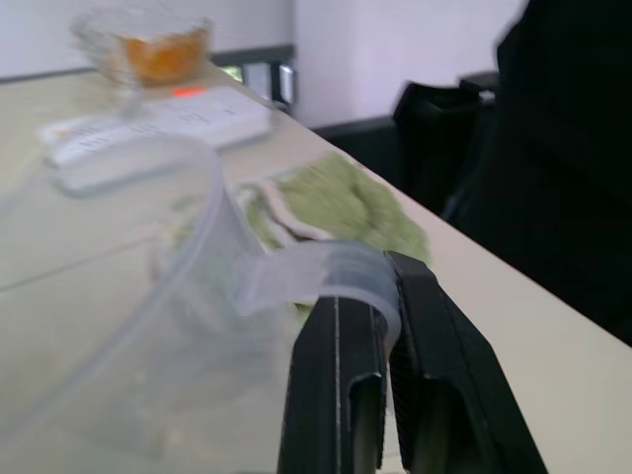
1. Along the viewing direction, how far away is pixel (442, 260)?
roughly 25.9 centimeters
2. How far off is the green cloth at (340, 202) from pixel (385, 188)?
roughly 5.2 centimeters
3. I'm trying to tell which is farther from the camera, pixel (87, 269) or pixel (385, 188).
pixel (385, 188)
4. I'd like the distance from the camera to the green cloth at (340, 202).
roughly 26.2 centimeters
